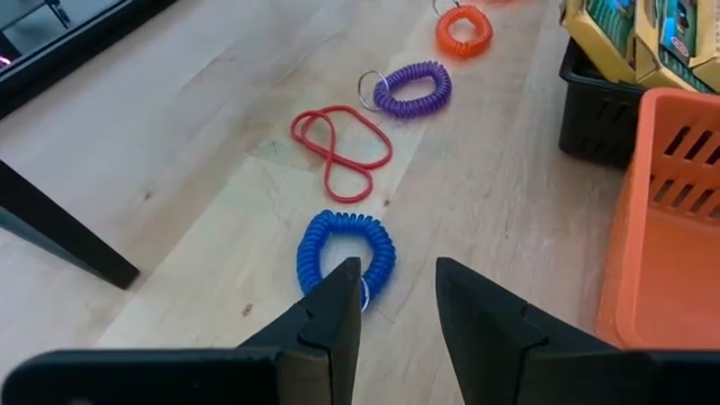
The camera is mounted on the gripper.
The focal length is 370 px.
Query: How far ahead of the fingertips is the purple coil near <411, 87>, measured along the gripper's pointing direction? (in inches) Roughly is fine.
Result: ~6 in
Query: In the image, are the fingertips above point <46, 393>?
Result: yes
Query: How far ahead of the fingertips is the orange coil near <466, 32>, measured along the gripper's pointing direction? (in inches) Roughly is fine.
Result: ~8 in
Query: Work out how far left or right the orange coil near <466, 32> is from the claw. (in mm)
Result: 69 mm to the right
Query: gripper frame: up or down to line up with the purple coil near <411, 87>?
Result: up
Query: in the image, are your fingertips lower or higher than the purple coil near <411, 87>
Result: lower
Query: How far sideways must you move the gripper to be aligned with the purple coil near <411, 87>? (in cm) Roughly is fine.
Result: 2 cm to the right
